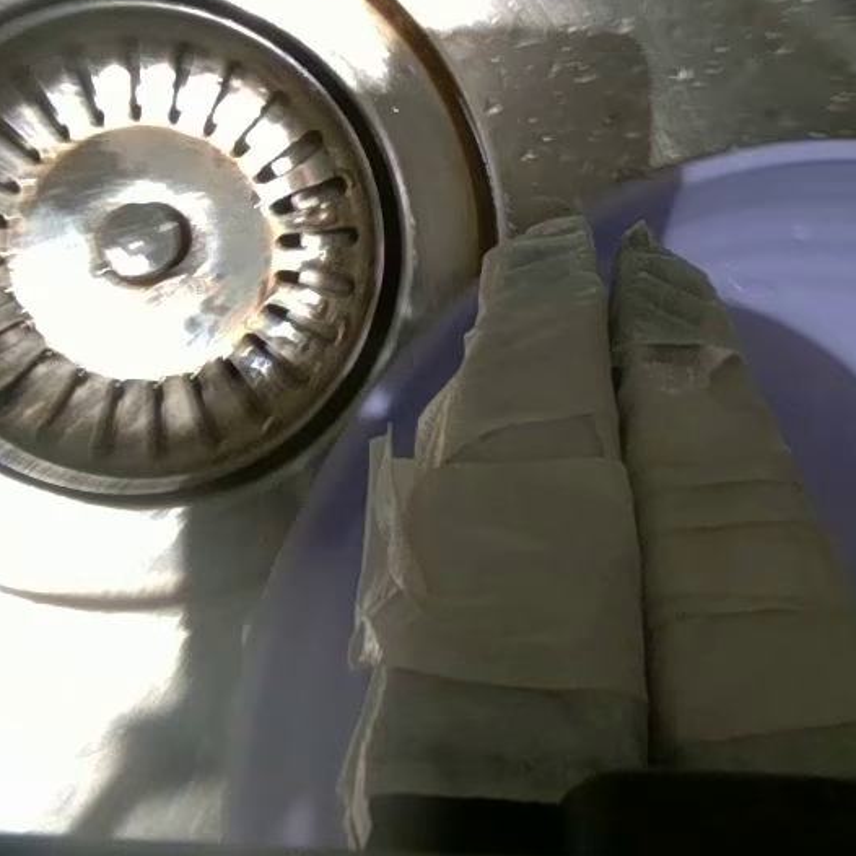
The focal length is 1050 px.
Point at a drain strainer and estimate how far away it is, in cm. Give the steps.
Pixel: (126, 222)
Endpoints: (123, 2), (123, 492)
Size in the image = 492 - 2 = 490 px
True size ≈ 8.4 cm
Distance from the camera = focal length × true size / size in the image = 1050 × 8.4 / 490 = 18.0 cm
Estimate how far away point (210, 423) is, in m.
0.181
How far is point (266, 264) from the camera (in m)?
0.184
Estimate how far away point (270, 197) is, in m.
0.185
